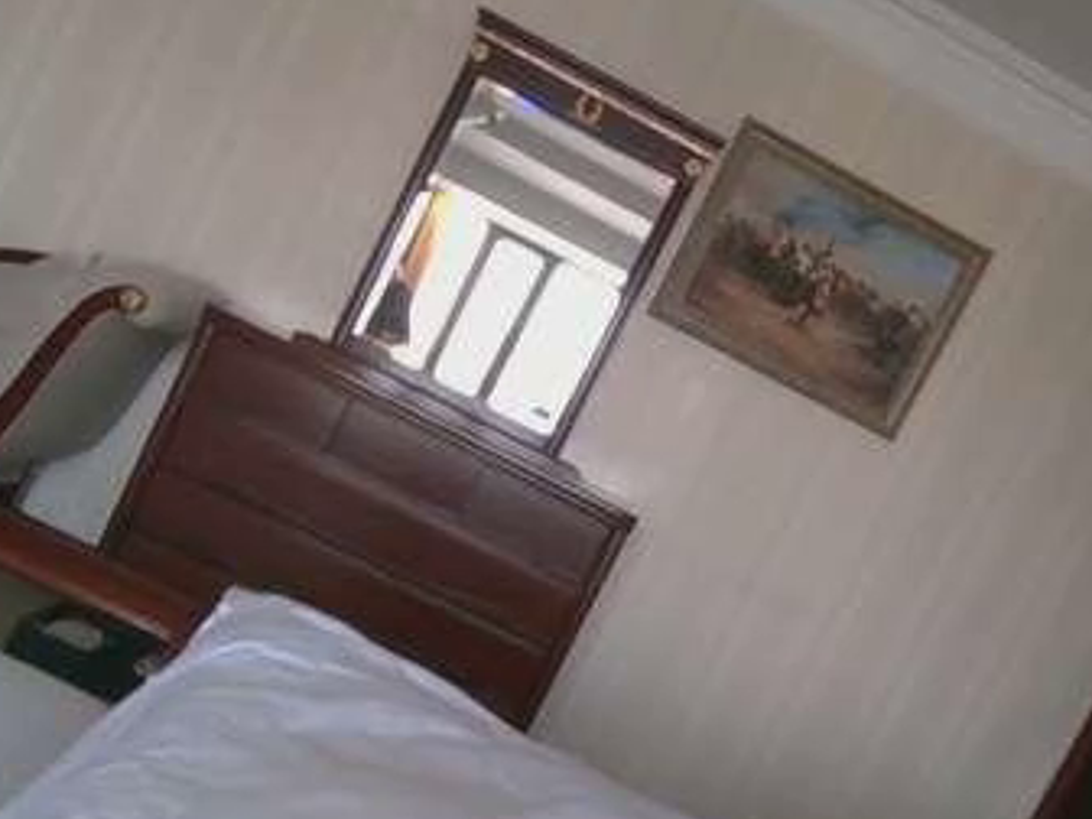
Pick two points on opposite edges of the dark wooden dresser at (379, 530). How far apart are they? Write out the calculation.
Real span: about 108.5 cm
Opposite edges: (160, 420), (575, 628)
Apparent span = sqrt((575 - 160)^2 + (628 - 420)^2) = 464 px
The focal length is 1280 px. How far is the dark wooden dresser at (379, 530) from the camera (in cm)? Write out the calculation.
Depth = focal length * real span / apparent span = 1280 * 108.5 / 464 = 299.3 cm
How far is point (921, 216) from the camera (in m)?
3.454
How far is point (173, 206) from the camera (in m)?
3.296
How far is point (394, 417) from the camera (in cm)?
299.8
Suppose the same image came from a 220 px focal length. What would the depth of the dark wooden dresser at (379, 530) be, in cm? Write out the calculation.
Depth = focal length * real span / apparent span = 220 * 108.5 / 464 = 51.4 cm
